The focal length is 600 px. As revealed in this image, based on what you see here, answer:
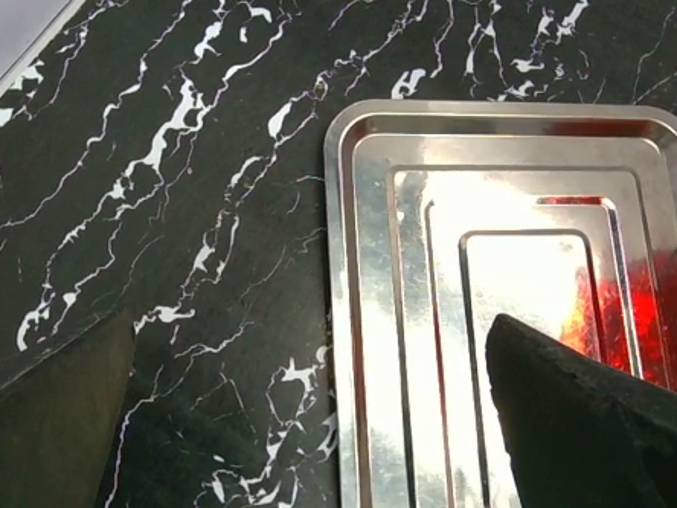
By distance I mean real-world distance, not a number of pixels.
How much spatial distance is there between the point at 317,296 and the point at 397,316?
50 mm

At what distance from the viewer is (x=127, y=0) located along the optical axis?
1.253ft

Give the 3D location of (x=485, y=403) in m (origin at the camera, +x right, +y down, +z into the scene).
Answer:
(0.088, 0.089, 0.361)

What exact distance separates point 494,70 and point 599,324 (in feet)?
0.598

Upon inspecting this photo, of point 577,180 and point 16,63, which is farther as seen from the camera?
point 577,180

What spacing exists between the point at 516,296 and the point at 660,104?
18.4cm

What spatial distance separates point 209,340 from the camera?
1.126ft

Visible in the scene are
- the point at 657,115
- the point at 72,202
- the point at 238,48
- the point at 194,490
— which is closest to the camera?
the point at 194,490

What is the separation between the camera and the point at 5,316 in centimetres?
32.8

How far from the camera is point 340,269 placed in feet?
1.183

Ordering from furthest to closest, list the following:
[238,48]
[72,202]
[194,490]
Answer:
[238,48] → [72,202] → [194,490]

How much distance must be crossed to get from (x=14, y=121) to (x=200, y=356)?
7.21 inches

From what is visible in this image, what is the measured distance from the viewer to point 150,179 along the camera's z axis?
35.8 cm

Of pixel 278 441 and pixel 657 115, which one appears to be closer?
pixel 278 441

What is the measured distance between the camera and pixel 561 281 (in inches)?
15.21

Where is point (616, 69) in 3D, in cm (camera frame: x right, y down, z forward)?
(19.8, -13.1, 43.0)

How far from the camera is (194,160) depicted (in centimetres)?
36.5

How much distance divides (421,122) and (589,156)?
4.64 inches

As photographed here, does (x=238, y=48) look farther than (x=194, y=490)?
Yes

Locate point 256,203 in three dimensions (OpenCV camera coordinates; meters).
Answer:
(-0.050, -0.031, 0.366)

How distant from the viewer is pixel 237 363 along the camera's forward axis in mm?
343

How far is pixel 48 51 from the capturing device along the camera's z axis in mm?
366

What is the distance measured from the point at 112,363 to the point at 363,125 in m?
0.281
